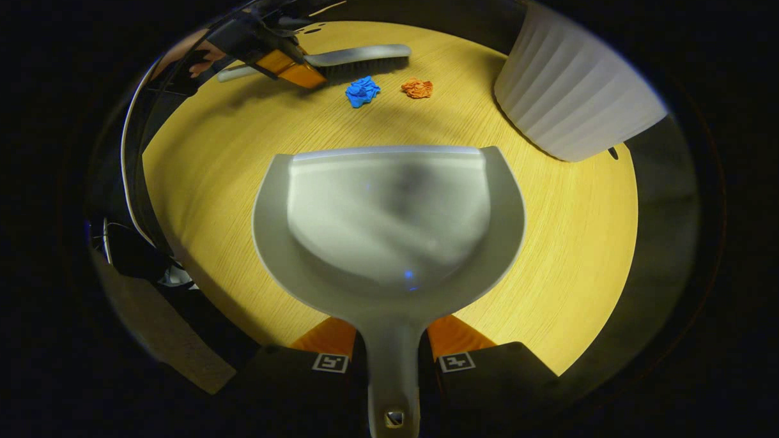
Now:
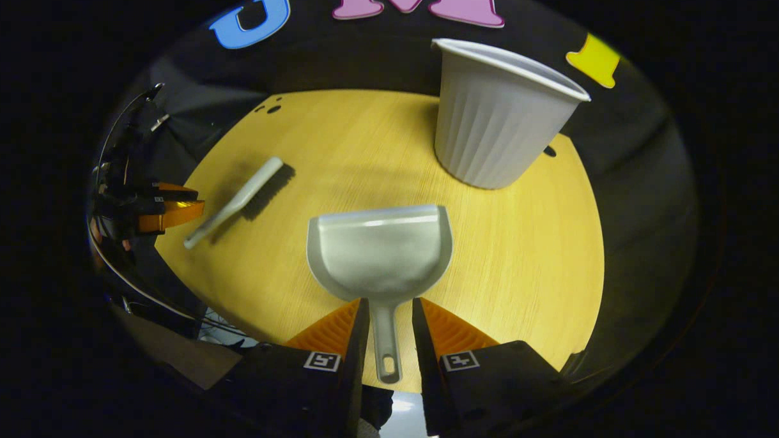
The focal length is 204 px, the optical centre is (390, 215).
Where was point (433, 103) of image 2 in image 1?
[494, 54]
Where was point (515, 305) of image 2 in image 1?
[535, 323]
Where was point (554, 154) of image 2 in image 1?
[616, 157]
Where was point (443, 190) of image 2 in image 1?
[496, 134]
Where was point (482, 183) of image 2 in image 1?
[547, 146]
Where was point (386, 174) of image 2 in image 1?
[422, 97]
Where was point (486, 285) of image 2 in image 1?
[515, 286]
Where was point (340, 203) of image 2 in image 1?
[347, 117]
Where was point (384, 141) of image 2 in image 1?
[430, 67]
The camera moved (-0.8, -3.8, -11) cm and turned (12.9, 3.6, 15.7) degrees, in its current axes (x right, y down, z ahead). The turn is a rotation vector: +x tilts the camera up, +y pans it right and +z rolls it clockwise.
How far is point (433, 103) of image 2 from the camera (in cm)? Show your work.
In image 1: (494, 54)
Lens distortion: too large to triangulate
Estimated depth ≈ 48.9 cm
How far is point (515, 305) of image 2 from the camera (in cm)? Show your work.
In image 1: (535, 323)
Lens distortion: too large to triangulate
Estimated depth ≈ 24.0 cm
